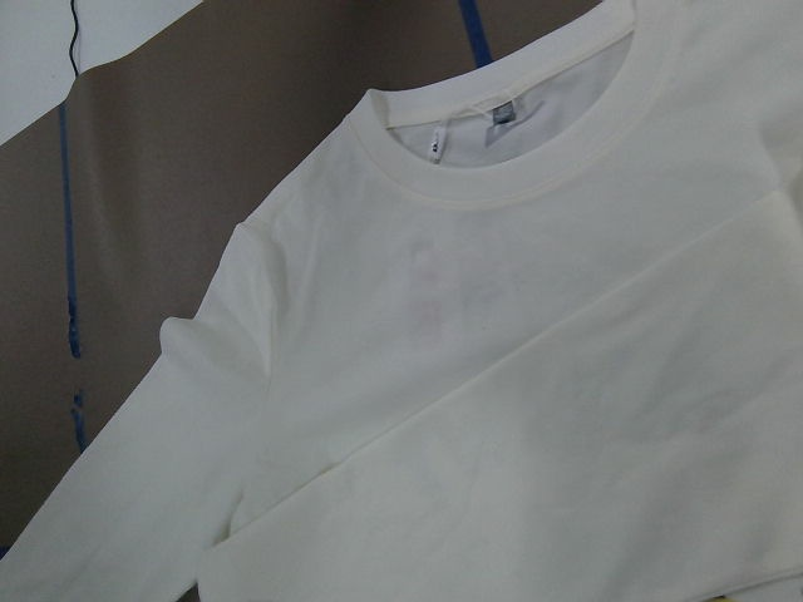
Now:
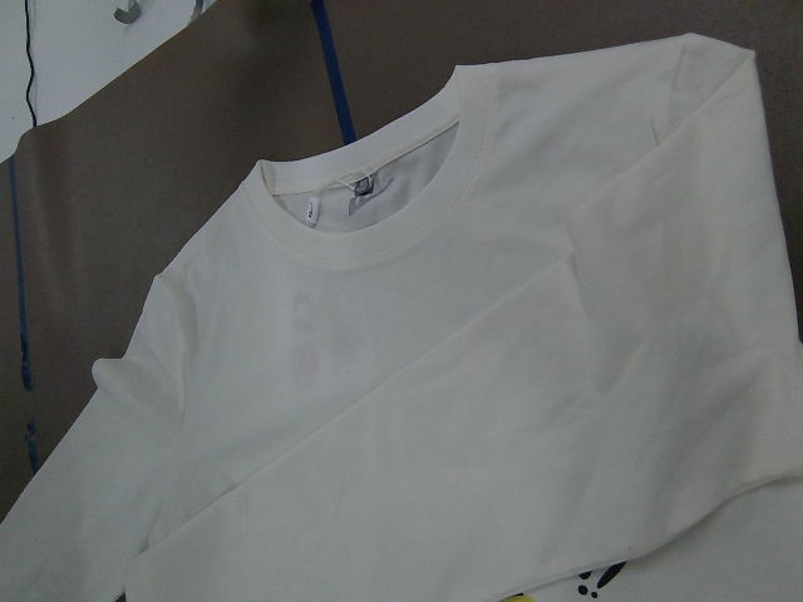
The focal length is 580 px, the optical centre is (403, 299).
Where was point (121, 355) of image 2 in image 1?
[191, 315]
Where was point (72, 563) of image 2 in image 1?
[125, 555]
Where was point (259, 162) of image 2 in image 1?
[368, 92]
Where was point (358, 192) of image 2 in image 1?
[497, 120]
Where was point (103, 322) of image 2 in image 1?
[170, 279]
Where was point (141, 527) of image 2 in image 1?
[214, 513]
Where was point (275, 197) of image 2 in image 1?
[389, 130]
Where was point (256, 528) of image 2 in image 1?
[365, 514]
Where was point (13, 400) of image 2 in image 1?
[57, 369]
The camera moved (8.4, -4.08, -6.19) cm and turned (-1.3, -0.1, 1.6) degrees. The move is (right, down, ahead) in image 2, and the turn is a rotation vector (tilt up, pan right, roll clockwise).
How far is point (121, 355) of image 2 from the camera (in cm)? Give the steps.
Same point in image 1: (191, 315)
Lens distortion: small
With the camera's turn undone = (191, 315) rotated by (1.3, 0.1, -1.6) degrees = (193, 308)
Shift in x = 193 - 121 = 72 px
Pixels from centre = 193 - 403 = -210 px
Depth = (focal length * move right - pixels from centre * move ahead) / shift = (580 * 8.4 - (-210) * (-6.19)) / 72 = (4872 - 1299.9) / 72 = 3572.1 / 72 = 49.6 cm
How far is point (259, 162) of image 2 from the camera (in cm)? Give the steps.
Same point in image 1: (368, 92)
Lens distortion: small
With the camera's turn undone = (368, 92) rotated by (1.3, 0.1, -1.6) degrees = (363, 78)
Shift in x = 363 - 259 = 104 px
Pixels from centre = 363 - 403 = -40 px
Depth = (focal length * move right - pixels from centre * move ahead) / shift = (580 * 8.4 - (-40) * (-6.19)) / 104 = (4872 - 247.6) / 104 = 4624.4 / 104 = 44.5 cm
